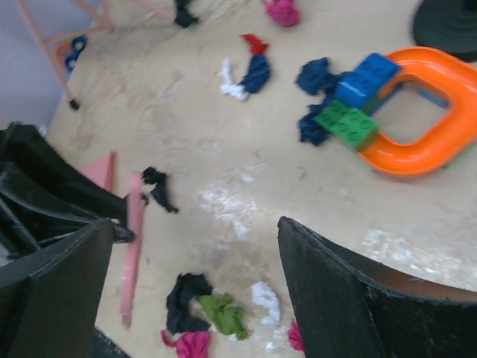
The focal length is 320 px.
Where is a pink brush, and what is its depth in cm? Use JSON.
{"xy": [281, 15], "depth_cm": 45.3}
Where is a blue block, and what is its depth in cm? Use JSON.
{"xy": [362, 82], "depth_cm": 33.8}
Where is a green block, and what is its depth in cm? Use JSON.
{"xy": [355, 126], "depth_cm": 33.4}
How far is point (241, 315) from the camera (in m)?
0.396
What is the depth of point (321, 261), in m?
0.093
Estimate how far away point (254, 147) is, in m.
0.460
